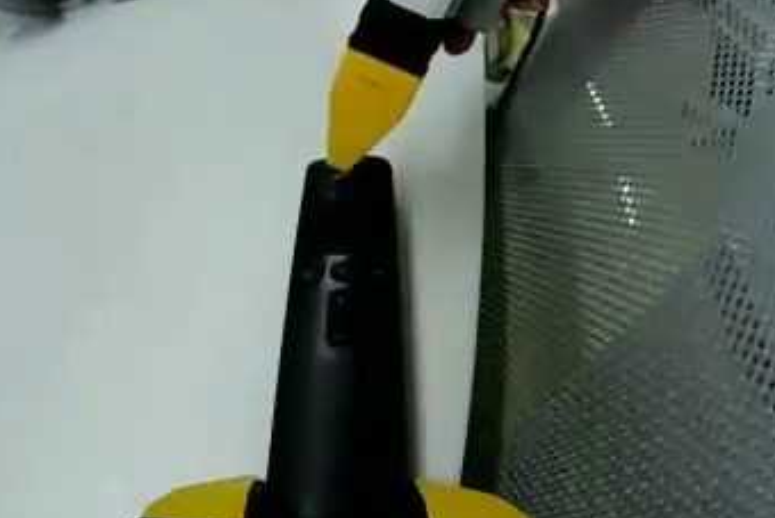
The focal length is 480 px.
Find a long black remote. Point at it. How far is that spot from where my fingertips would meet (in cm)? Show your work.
Where the fingertips would meet: pixel (332, 426), depth ~ 12.4 cm
Long black remote: pixel (340, 464), depth ~ 11.7 cm
Ahead = object depth - fingertip depth = 11.7 - 12.4 = -0.7 cm
Right of the fingertips ~ 0.2 cm
Down from the fingertips ~ 0.8 cm
Total distance = sqrt(ahead**2 + right**2 + down**2) = sqrt((-0.7)**2 + 0.2**2 + 0.8**2) = 1.1 cm
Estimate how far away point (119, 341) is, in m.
0.164
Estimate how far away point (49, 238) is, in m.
0.201
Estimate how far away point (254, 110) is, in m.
0.271
